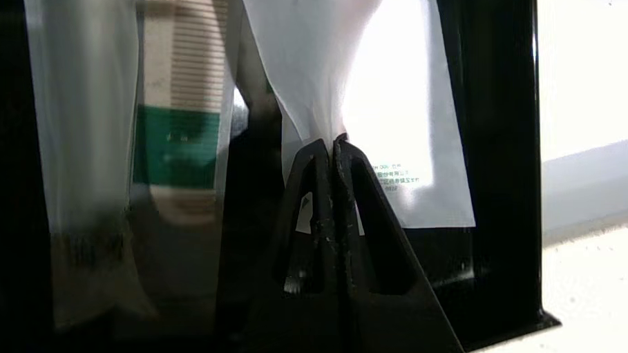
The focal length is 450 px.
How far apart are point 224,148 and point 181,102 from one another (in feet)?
0.077

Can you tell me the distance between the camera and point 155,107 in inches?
6.37

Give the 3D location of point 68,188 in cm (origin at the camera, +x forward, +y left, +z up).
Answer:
(15.9, 8.9, -0.4)

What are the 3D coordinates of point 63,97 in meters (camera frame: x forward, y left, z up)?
(0.151, 0.087, 0.027)

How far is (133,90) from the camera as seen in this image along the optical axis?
0.158m

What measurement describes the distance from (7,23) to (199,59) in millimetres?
68

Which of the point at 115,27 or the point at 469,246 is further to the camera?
the point at 469,246

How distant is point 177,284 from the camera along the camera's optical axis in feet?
0.587

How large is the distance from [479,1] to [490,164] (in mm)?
65

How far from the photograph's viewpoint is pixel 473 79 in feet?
0.611

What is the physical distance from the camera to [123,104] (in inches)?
6.17

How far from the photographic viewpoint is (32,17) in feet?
0.476

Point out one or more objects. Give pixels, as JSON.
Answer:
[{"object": "flat clear sachet", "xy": [360, 76]}]

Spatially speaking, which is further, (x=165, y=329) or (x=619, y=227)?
(x=619, y=227)

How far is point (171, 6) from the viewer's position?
6.21 inches

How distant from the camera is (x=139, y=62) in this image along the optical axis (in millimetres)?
157

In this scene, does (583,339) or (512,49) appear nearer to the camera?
(512,49)
